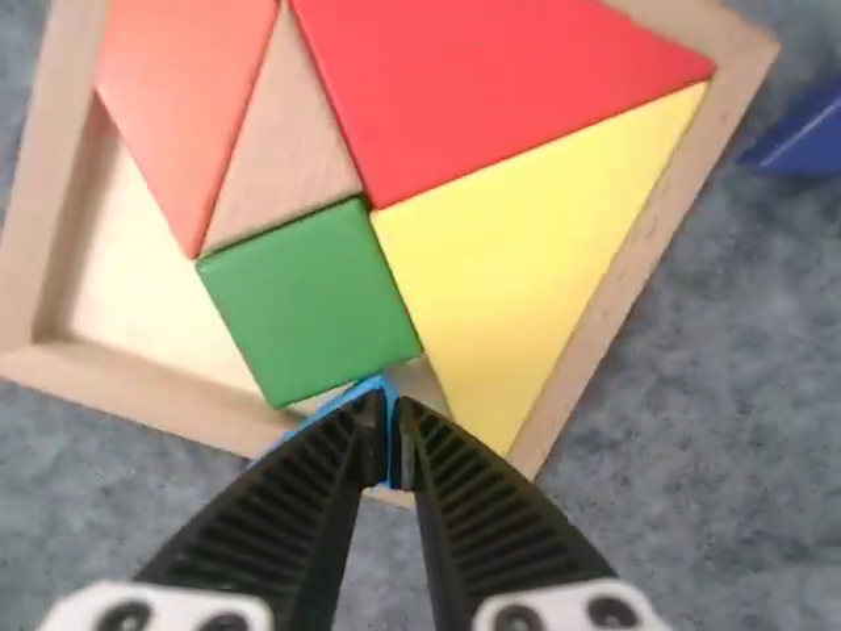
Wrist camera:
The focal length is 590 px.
For the green square near [305, 295], the width is 1.3 inches.
The distance from the camera to the green square near [305, 295] is 4.6 inches.
